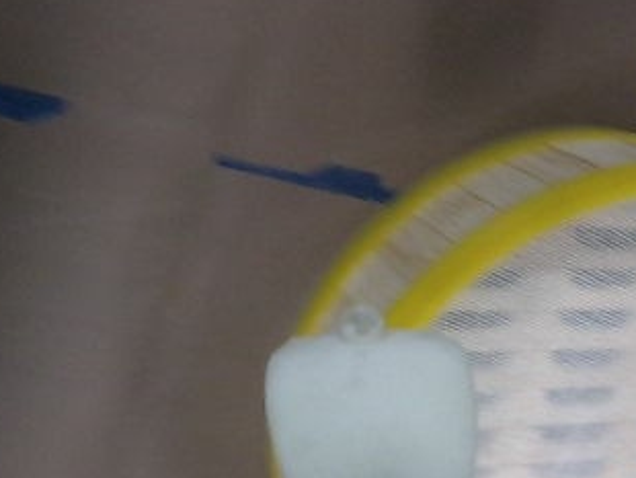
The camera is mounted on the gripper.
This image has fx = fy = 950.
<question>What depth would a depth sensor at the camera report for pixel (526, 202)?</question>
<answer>Roughly 0.297 m.</answer>
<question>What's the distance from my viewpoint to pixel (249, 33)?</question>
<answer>It's 0.309 m away.</answer>
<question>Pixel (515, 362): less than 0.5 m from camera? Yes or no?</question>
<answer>Yes.</answer>
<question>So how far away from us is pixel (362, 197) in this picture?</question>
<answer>Roughly 0.336 m from the viewpoint.</answer>
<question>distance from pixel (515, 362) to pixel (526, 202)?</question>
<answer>Roughly 0.055 m.</answer>
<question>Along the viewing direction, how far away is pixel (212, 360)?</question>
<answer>Roughly 0.341 m.</answer>
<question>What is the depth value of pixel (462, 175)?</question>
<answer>Somewhere near 0.332 m.</answer>
